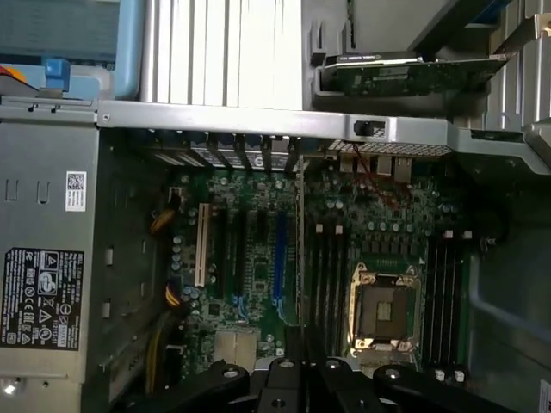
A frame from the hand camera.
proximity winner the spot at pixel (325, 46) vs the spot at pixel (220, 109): The spot at pixel (220, 109)
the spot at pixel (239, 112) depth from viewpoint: 21 cm
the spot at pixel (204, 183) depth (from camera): 36 cm
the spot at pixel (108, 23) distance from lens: 35 cm
